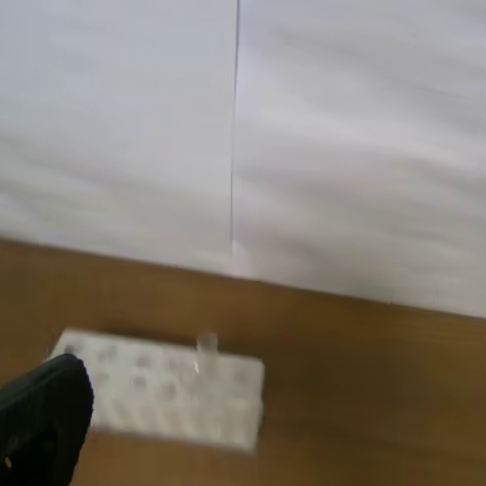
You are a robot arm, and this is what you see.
What is the lateral distance, with direction, from the gripper tips to the test tube at x=207, y=347?
(A) left 8.7 cm (B) right 8.7 cm
=> (A)
Ignoring left-right and up-down, how far ahead of the fingers along the gripper's axis is the test tube at x=207, y=347?
(A) 79.9 cm (B) 150.4 cm (C) 22.5 cm (D) 42.4 cm
=> (C)
